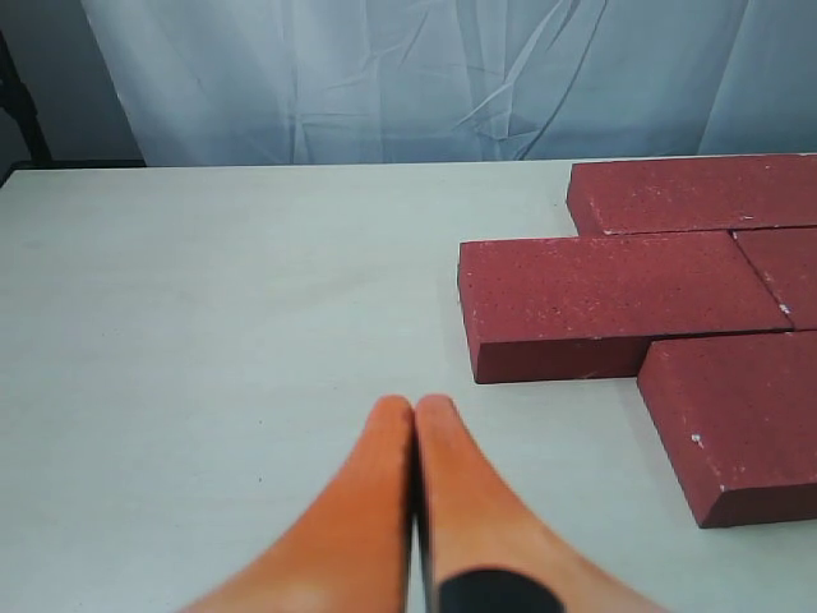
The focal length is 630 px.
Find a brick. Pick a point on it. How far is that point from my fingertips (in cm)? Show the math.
Where the fingertips would meet: pixel (415, 445), depth ~ 12.0 cm
Brick: pixel (554, 307), depth ~ 49.2 cm
Ahead = object depth - fingertip depth = 49.2 - 12.0 = 37.2 cm
Right of the fingertips ~ 11.4 cm
Down from the fingertips ~ -0.9 cm
Total distance = sqrt(ahead**2 + right**2 + down**2) = sqrt(37.2**2 + 11.4**2 + (-0.9)**2) = 38.9 cm
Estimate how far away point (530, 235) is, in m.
0.636
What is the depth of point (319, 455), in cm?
45.0
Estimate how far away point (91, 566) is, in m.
0.394
